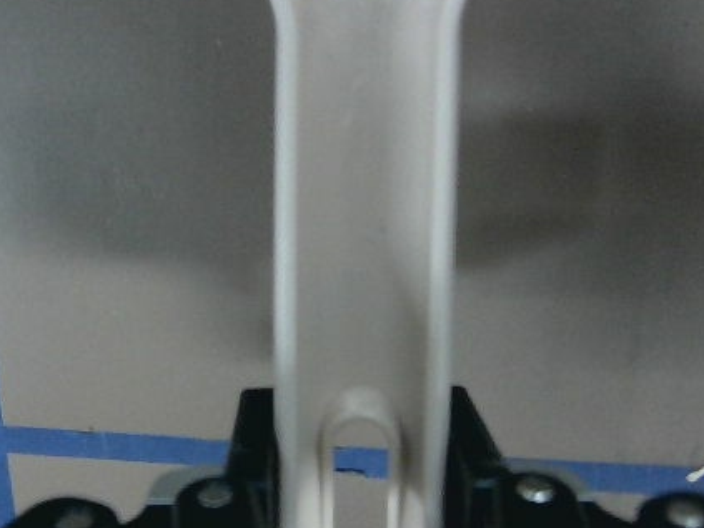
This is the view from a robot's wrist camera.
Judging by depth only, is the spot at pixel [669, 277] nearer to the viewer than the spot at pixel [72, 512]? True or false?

False.

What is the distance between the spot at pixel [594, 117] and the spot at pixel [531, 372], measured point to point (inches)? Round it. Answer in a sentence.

The segment joining the spot at pixel [594, 117] and the spot at pixel [531, 372] has a length of 3 in.

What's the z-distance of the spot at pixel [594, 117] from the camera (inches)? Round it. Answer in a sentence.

The range from the camera to the spot at pixel [594, 117] is 8 in.

